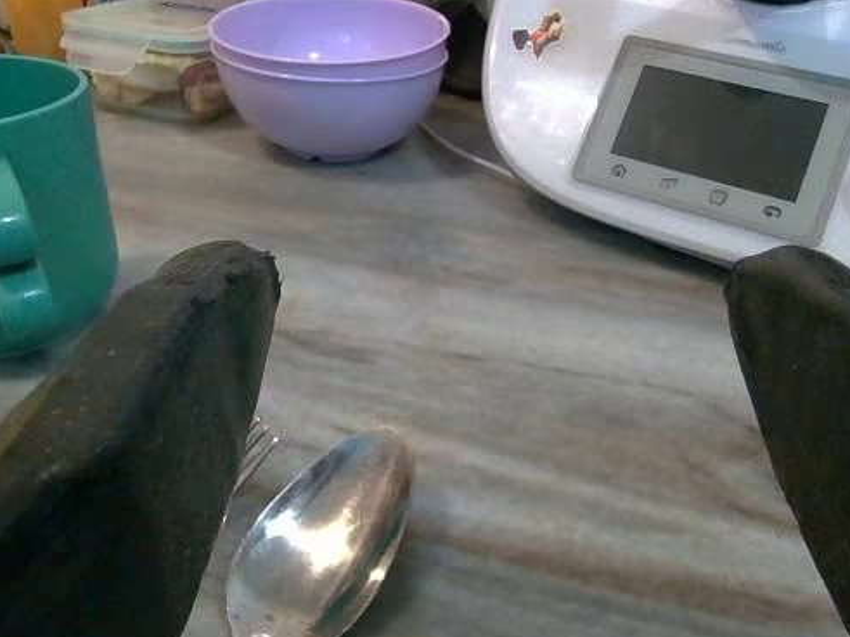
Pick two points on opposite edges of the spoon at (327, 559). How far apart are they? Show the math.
Actual size: about 3.7 cm
Opposite edges: (270, 506), (371, 600)
Size in the image = sqrt((371 - 270)^2 + (600 - 506)^2) = 138 px
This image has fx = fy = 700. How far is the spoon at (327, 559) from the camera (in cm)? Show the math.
Distance from the camera = focal length * actual size / size in the image = 700 * 3.7 / 138 = 18.8 cm
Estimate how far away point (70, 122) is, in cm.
23.3
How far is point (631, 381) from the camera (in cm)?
27.3
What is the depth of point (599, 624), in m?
0.187
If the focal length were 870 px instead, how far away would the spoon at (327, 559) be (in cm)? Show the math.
Distance from the camera = focal length * actual size / size in the image = 870 * 3.7 / 138 = 23.3 cm
